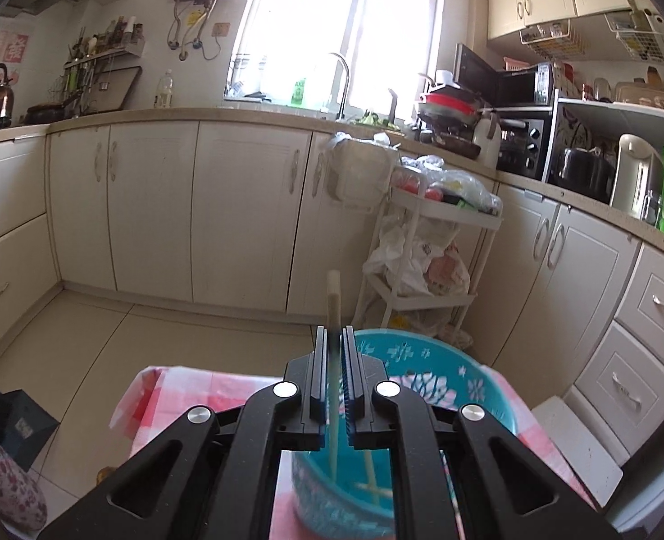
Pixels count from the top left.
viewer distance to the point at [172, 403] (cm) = 24.1
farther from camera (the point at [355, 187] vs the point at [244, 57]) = point at [244, 57]
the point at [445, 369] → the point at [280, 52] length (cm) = 158.3
